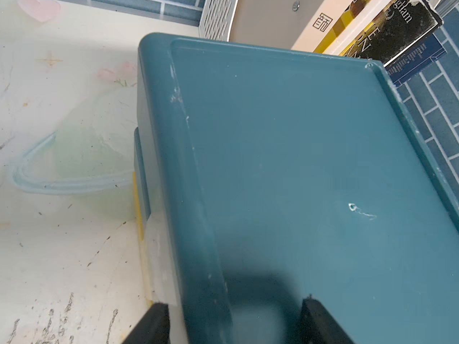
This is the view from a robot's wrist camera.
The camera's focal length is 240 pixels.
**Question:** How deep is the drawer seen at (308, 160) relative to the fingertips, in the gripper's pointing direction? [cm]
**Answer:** 5.3

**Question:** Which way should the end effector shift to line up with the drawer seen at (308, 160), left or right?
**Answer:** right

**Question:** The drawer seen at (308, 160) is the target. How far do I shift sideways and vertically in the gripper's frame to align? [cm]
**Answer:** 3.9 to the right; 3.3 up

